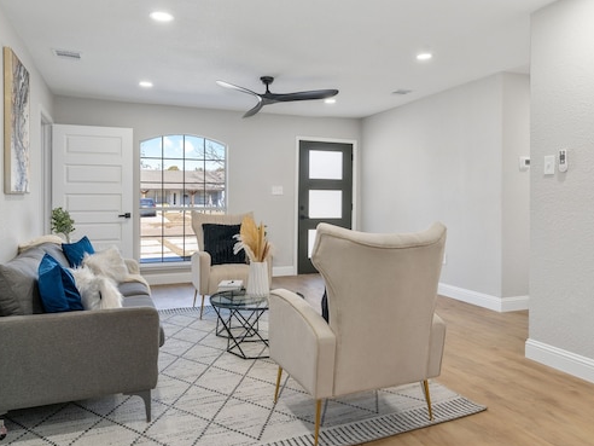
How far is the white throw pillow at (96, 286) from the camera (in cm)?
237.9
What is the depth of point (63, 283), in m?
2.268
